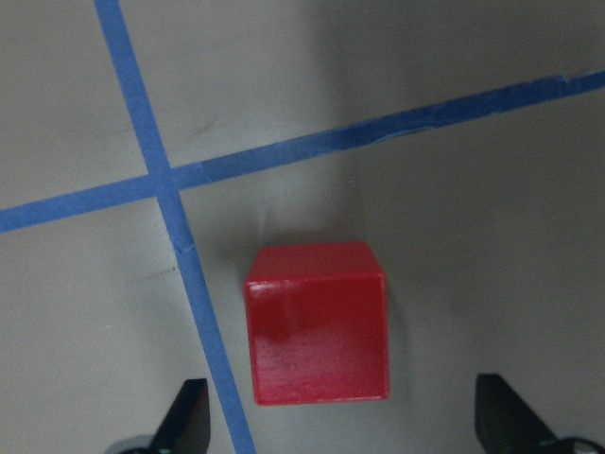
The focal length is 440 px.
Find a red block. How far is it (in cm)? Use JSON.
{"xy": [316, 300], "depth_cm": 15.2}
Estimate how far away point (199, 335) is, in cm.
20.5
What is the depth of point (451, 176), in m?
0.19
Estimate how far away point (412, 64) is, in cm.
18.0
